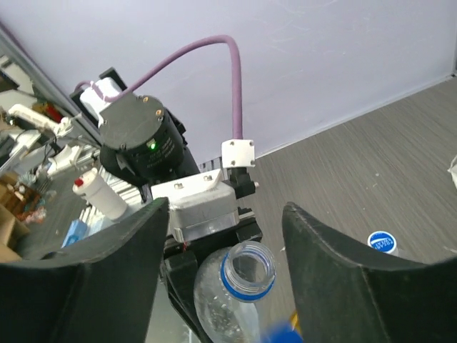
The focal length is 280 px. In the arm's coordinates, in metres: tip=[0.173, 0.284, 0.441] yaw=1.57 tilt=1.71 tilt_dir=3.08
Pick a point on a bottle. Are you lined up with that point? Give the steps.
Bottle: at (235, 278)
Spot straight below the gripper: (245, 238)
Error right in the picture ≈ -0.009 m
Error up in the picture ≈ -0.022 m
Picture right, in the arm's axes = (cos(yaw), sin(yaw)) = (cos(1.57), sin(1.57)) = (0.001, 1.000)
Picture up, in the arm's axes = (-sin(yaw), cos(yaw)) = (-1.000, 0.001)
Move = error right × picture right + error up × picture up = -0.009 × (0.001, 1.000) + (-0.022) × (-1.000, 0.001) = (0.022, -0.009) m
Target = tip + move = (0.173, 0.284) + (0.022, -0.009) = (0.195, 0.275) m
Length of the move = √(0.022² + (-0.009)²) = 0.024 m
Lined up (within 0.02 m)? 0.024 ≥ 0.02, so no
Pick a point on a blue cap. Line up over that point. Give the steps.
Blue cap: at (381, 241)
Spot straight below the gripper: (245, 238)
Error right in the picture ≈ 0.103 m
Error up in the picture ≈ 0.082 m
Picture right, in the arm's axes = (cos(yaw), sin(yaw)) = (cos(1.57), sin(1.57)) = (0.001, 1.000)
Picture up, in the arm's axes = (-sin(yaw), cos(yaw)) = (-1.000, 0.001)
Move = error right × picture right + error up × picture up = 0.103 × (0.001, 1.000) + 0.082 × (-1.000, 0.001) = (-0.082, 0.103) m
Target = tip + move = (0.173, 0.284) + (-0.082, 0.103) = (0.091, 0.387) m
Length of the move = √((-0.082)² + 0.103²) = 0.132 m
Lined up already (within 0.02 m)? 0.132 ≥ 0.02, so no
